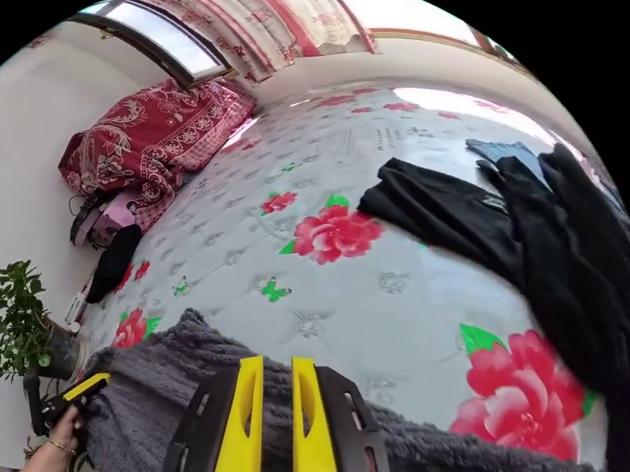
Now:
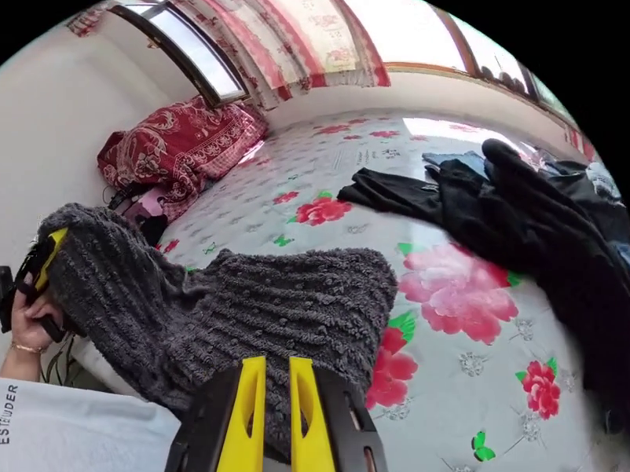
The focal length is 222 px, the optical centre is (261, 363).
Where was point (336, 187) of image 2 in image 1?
[354, 187]
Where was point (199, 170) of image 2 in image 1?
[174, 163]
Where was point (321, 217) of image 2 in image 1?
[334, 248]
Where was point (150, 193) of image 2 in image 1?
[118, 199]
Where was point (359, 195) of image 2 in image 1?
[391, 208]
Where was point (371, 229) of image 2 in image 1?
[416, 284]
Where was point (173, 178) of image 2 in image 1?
[142, 178]
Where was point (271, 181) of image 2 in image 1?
[260, 174]
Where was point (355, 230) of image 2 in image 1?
[391, 284]
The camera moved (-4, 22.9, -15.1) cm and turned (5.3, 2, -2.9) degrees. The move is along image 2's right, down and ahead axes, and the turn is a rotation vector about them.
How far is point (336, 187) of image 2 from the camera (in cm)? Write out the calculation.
In image 1: (354, 187)
Lens distortion: too large to triangulate
Depth ~ 54.2 cm
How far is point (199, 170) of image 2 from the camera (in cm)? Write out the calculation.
In image 1: (174, 163)
Lens distortion: too large to triangulate
Depth ~ 100.6 cm
